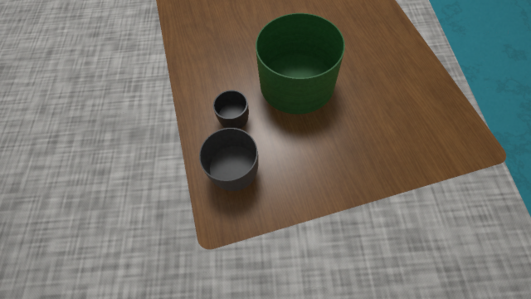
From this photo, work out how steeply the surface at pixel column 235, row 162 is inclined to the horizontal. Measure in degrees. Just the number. 0
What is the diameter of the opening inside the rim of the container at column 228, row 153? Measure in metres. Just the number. 0.062
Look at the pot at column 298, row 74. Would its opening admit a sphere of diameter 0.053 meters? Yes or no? Yes
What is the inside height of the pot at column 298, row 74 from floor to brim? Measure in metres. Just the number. 0.070
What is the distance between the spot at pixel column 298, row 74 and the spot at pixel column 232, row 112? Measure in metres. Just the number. 0.110
